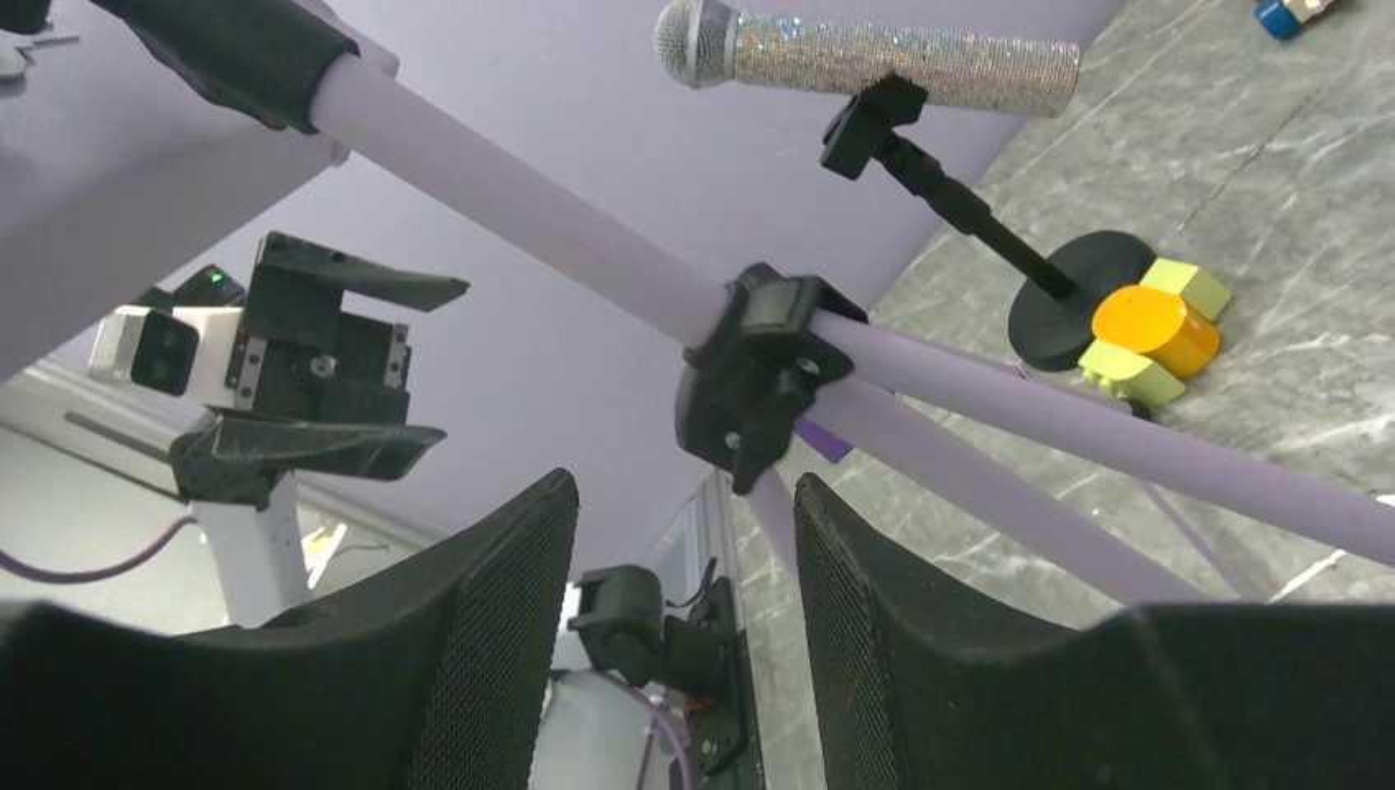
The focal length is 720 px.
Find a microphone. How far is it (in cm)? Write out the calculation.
Position in the image: (719, 45)
Endpoints: (656, 40), (1077, 74)
Size in pixels = √((1077 - 656)² + (74 - 40)²) = 422 px
Real size ≈ 22.9 cm
Depth = focal length × real size / size in pixels = 720 × 22.9 / 422 = 39.1 cm
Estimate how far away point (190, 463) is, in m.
0.498
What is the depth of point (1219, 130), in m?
0.475
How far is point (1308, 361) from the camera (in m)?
0.352
